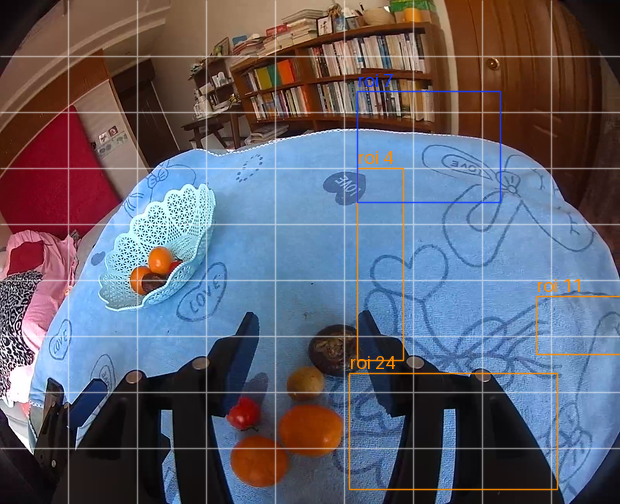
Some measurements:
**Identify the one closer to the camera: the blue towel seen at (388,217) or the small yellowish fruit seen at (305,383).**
the small yellowish fruit

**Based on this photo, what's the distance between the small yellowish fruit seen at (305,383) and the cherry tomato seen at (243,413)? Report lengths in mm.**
51 mm

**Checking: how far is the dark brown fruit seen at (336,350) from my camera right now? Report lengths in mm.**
156 mm

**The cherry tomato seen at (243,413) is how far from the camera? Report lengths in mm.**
138 mm

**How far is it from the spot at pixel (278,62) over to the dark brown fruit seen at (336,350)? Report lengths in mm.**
1867 mm

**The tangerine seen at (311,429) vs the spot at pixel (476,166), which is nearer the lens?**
the tangerine seen at (311,429)

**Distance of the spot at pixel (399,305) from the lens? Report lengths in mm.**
188 mm

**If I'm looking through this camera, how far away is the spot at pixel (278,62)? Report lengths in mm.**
1295 mm

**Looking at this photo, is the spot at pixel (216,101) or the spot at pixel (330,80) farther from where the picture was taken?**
the spot at pixel (216,101)

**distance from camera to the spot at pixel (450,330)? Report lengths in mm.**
160 mm

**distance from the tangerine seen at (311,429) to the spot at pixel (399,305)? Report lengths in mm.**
122 mm

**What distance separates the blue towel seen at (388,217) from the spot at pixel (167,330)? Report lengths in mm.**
282 mm

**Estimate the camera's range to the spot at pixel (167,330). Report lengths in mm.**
225 mm

